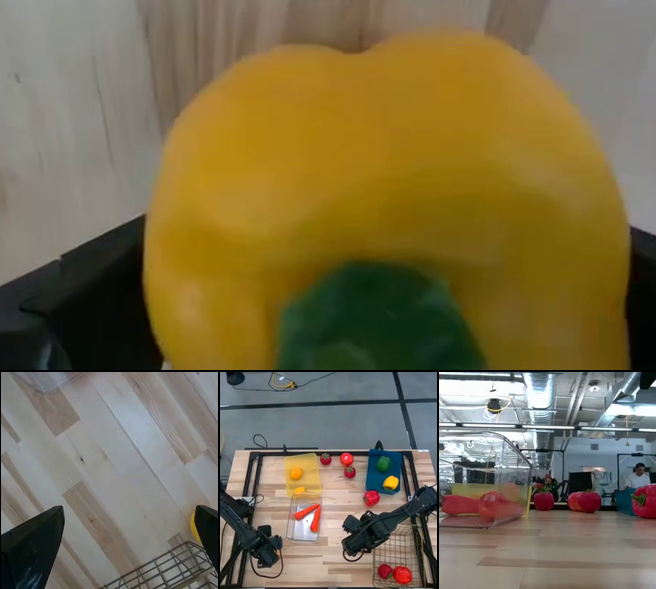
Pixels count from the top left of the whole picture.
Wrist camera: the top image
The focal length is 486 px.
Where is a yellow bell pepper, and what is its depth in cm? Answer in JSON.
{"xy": [388, 216], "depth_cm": 6.4}
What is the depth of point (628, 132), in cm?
13.5
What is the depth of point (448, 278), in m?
0.067
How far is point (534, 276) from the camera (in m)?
0.067
